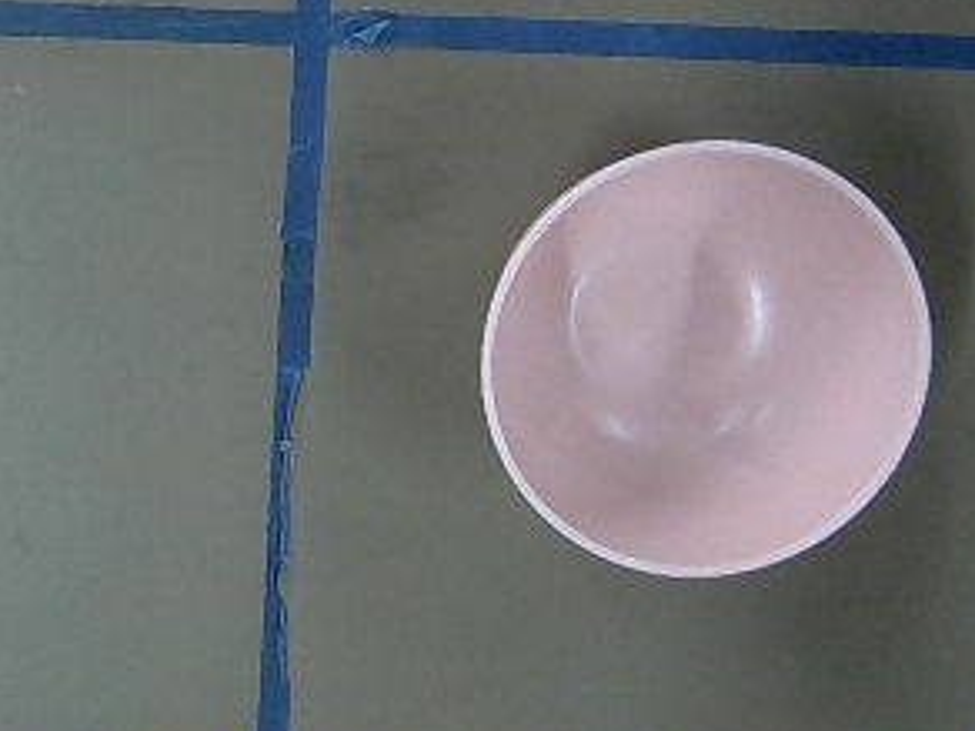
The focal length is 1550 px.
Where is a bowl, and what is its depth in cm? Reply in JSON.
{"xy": [712, 358], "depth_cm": 46.4}
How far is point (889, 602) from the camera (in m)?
0.48
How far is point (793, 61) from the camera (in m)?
0.45
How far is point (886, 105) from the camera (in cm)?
45.3
